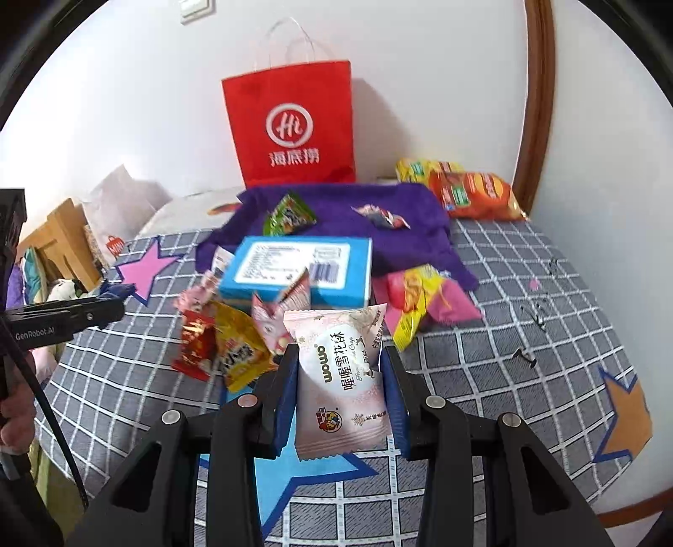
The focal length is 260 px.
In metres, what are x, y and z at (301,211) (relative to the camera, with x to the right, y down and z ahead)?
(-0.062, -0.115, 0.380)

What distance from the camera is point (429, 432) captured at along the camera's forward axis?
68 mm

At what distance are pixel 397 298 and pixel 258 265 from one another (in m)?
0.15

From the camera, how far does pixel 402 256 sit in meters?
0.30

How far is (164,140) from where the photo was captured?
470mm

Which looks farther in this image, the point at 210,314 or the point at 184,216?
the point at 184,216

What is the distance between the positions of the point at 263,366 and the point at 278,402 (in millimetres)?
172

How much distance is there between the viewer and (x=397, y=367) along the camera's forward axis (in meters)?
0.10

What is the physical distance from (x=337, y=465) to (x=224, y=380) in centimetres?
13.6

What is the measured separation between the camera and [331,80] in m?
0.33

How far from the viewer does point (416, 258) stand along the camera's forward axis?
301 mm

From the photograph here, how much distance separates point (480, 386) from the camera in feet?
0.69

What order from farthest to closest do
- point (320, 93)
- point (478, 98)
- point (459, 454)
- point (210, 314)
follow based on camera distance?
point (478, 98), point (320, 93), point (210, 314), point (459, 454)

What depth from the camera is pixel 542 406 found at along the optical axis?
0.589 feet

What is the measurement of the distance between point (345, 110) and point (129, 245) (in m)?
0.52

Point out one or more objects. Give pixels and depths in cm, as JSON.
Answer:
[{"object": "green triangular snack", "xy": [290, 218], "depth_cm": 37.4}, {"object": "pale pink snow-cake packet", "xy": [340, 379], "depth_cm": 10.3}, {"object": "small wrapped sweet", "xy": [383, 218], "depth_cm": 38.5}]

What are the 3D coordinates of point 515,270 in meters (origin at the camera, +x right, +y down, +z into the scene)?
(0.258, -0.023, 0.321)
